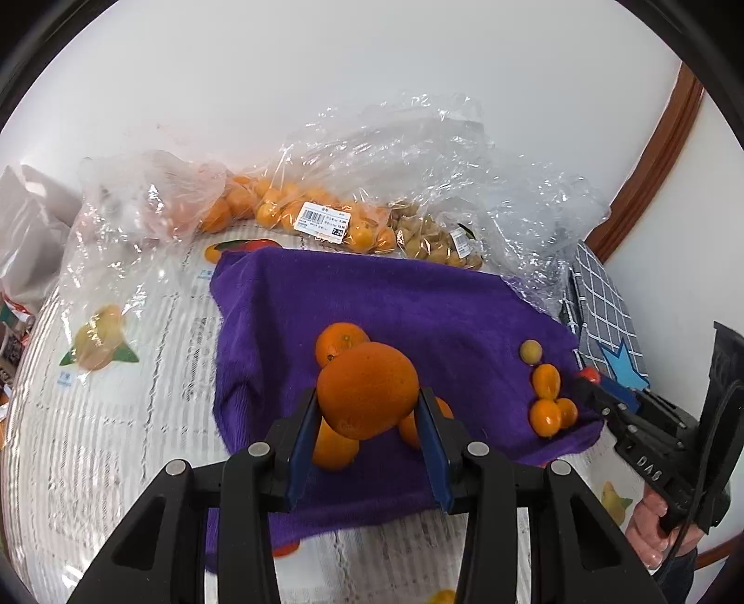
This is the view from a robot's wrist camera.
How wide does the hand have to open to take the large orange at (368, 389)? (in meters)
About 0.040 meters.
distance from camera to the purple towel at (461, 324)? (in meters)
Estimated at 0.287 meters.
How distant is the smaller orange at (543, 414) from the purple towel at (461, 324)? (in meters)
Somewhere around 0.126 meters.
